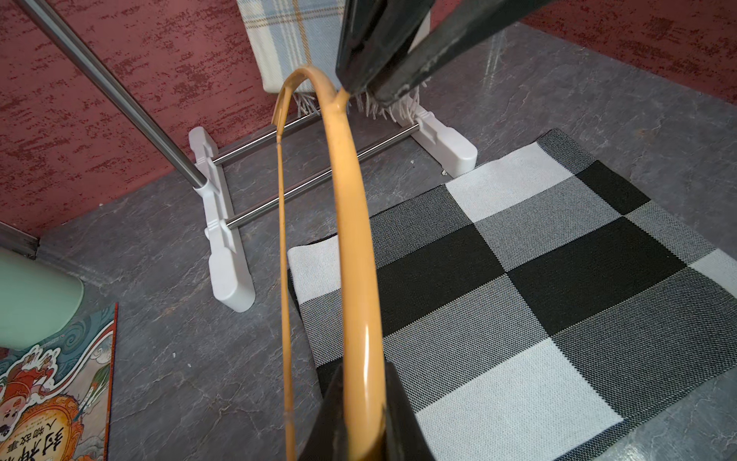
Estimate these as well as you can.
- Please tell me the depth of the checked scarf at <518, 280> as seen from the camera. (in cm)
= 30
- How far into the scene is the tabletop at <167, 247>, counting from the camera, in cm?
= 43
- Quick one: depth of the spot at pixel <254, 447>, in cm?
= 26
